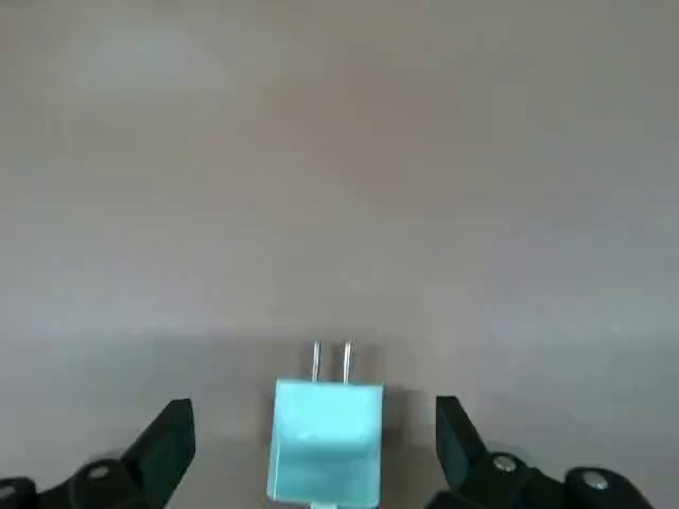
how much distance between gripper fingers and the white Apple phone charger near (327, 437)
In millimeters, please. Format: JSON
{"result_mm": 14}
